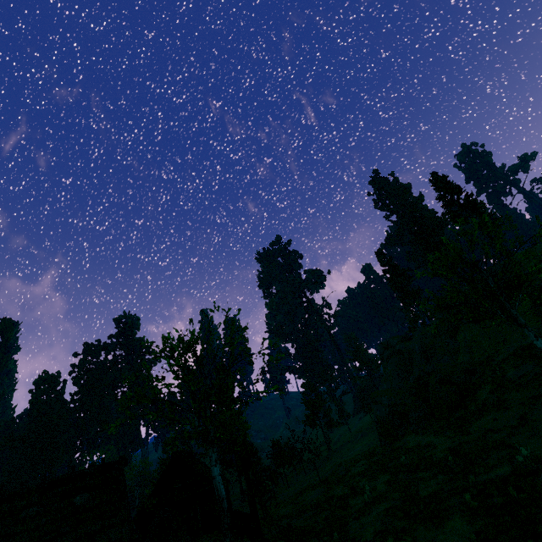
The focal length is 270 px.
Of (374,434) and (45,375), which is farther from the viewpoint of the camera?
(45,375)

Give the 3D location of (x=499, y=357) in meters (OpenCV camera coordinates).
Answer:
(21.24, 8.08, 25.22)

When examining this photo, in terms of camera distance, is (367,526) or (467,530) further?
(367,526)

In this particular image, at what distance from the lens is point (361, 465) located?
2547cm

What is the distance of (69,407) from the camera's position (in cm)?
6919

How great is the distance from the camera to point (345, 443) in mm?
43188

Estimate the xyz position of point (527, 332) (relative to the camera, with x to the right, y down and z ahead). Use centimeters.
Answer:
(1411, 338, 1492)

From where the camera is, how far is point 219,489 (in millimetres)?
19250

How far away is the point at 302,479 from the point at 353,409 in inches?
1505

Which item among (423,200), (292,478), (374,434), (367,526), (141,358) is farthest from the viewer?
(141,358)

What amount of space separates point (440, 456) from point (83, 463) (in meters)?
86.3

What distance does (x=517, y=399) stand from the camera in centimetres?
1706

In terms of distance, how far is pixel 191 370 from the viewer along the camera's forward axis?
2411 cm

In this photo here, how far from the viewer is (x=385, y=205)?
232ft

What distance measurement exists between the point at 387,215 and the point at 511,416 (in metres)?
55.9

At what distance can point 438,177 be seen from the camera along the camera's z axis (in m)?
41.0

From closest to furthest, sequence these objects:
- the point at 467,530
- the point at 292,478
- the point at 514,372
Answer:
1. the point at 467,530
2. the point at 514,372
3. the point at 292,478

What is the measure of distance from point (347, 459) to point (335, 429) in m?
46.8

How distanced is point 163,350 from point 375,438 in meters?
30.0

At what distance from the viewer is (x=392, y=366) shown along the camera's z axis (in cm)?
4191

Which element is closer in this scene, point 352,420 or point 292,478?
point 292,478

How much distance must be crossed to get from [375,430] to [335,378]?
29.8 metres

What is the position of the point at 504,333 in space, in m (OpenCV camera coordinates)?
(23.61, 6.30, 27.42)
